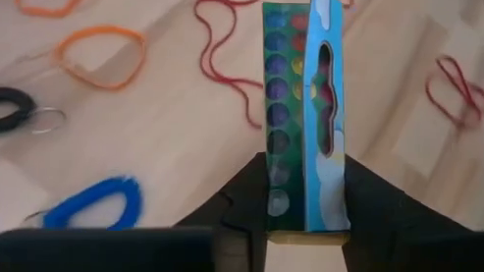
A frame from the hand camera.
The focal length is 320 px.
How wide should I open the fingers to get around the box near (x=303, y=88), in cm? Round it. Say it as you would aloud.
Two centimetres.
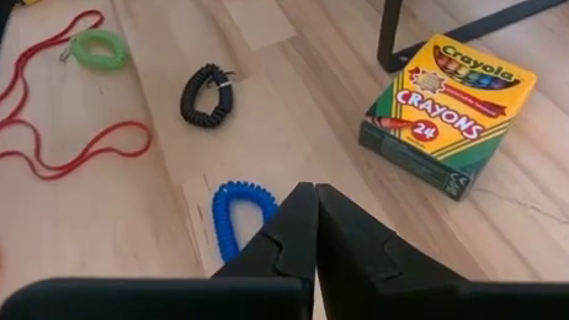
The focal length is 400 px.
How wide should I open the fingers to get around the crayon box near (x=440, y=116), in cm? Round it. Say it as you would aloud.
Seven centimetres.
